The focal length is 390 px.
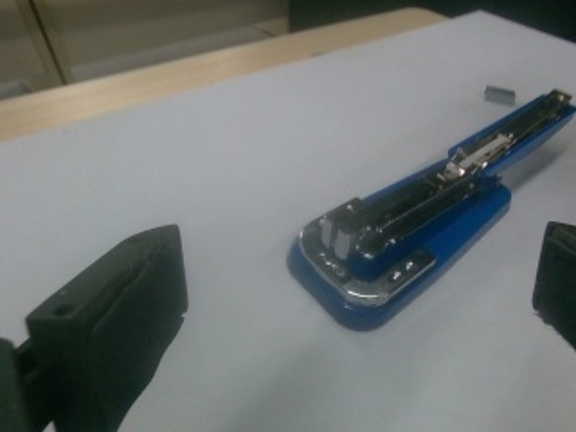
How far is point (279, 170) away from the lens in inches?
9.58

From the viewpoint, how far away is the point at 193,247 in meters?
0.20

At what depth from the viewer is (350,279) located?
164 mm

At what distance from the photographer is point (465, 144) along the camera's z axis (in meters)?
0.21

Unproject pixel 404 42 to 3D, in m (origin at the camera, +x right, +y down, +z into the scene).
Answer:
(0.123, -0.184, 0.402)

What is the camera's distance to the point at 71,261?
0.19m

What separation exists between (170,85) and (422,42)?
0.854 ft

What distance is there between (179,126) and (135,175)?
0.06 meters

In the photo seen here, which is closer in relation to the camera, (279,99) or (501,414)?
(501,414)

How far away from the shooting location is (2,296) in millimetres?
177

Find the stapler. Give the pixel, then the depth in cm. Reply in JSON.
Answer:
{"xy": [425, 231], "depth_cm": 18.4}

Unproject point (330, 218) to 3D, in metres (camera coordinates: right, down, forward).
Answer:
(0.017, 0.001, 0.158)

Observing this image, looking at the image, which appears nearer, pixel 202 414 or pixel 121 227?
pixel 202 414

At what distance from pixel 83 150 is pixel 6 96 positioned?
1.21m

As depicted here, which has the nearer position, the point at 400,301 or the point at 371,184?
the point at 400,301

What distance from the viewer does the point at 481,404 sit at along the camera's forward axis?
14.3 cm

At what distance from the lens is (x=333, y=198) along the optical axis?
0.23 m

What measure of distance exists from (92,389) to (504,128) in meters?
0.24
